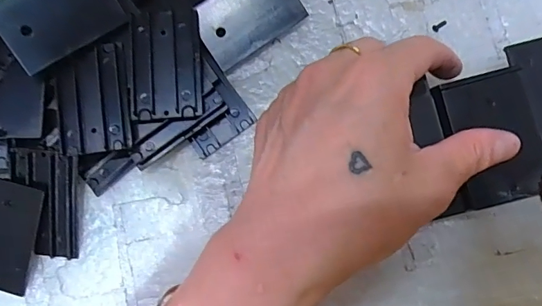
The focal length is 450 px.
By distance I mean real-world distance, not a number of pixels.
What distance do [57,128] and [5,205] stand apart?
1.85 inches

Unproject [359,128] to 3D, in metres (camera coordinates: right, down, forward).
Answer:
(0.032, -0.009, 0.162)

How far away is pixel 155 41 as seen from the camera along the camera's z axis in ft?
0.75

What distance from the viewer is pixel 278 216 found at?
159 millimetres

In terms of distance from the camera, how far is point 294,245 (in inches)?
6.05

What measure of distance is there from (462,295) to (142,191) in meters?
0.17

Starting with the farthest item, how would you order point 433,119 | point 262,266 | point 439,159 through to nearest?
point 433,119
point 439,159
point 262,266

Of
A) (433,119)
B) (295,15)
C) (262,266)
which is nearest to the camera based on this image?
(262,266)

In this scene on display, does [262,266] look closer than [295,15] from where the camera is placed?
Yes

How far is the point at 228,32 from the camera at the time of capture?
0.24 m

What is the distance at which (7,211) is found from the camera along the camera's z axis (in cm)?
22.5

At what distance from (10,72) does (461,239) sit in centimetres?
23.8

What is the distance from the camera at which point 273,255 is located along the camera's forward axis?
15.4cm

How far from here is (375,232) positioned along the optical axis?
0.516 ft

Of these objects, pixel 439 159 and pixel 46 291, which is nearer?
pixel 439 159

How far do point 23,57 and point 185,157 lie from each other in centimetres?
8.9

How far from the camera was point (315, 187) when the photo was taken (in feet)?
0.52

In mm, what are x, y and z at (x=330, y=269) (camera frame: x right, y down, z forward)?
(20, 40, 155)

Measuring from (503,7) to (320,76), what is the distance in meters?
0.14

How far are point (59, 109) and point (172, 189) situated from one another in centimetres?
6.8

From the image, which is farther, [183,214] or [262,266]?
[183,214]

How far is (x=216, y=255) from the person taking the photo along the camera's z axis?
0.536ft

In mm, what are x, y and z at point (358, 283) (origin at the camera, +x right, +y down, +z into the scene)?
(44, 66, 229)
